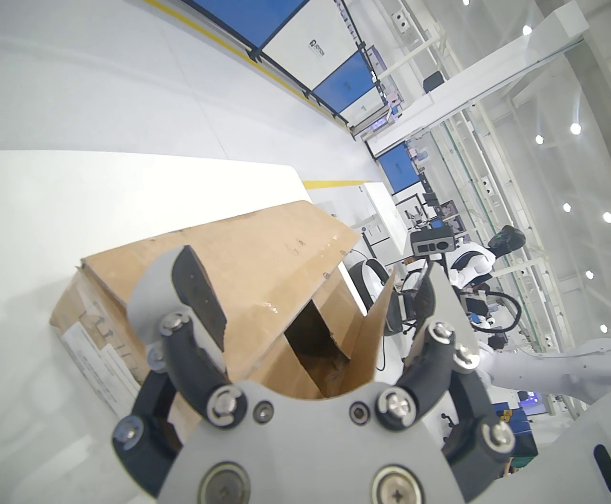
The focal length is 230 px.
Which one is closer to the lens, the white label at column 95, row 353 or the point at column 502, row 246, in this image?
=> The white label at column 95, row 353.
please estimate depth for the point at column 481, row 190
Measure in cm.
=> Roughly 542.7 cm.
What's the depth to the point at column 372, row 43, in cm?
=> Roughly 449.6 cm.
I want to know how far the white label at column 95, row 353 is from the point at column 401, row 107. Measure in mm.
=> Roughly 6674 mm.
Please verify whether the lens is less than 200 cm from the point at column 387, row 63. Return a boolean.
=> False
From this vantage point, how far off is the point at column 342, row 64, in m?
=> Roughly 3.213 m.
